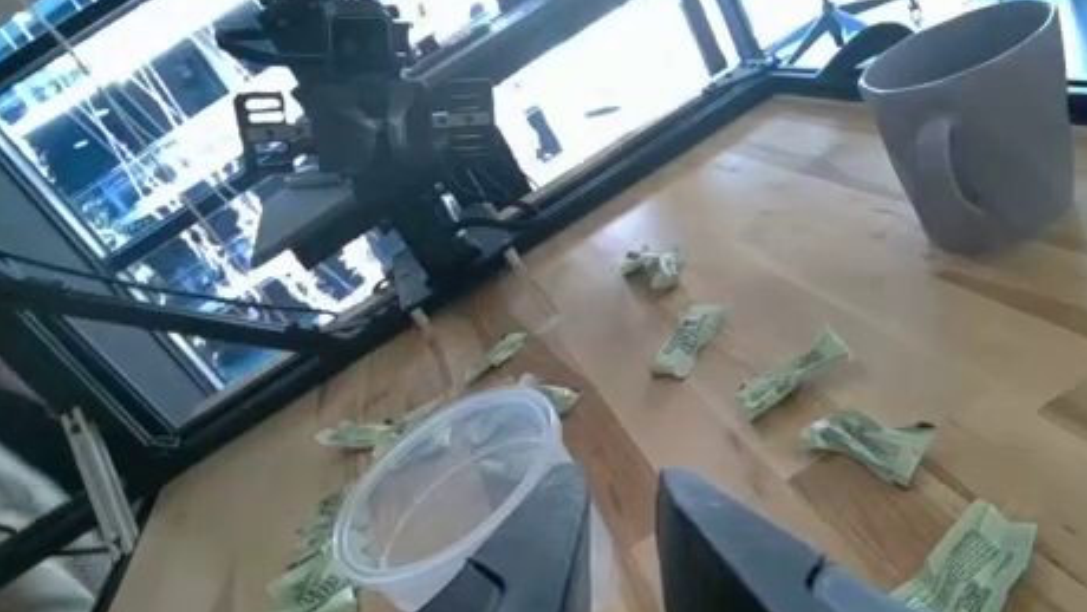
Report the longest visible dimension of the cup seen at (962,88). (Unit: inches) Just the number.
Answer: 4.7
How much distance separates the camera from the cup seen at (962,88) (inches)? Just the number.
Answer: 13.3
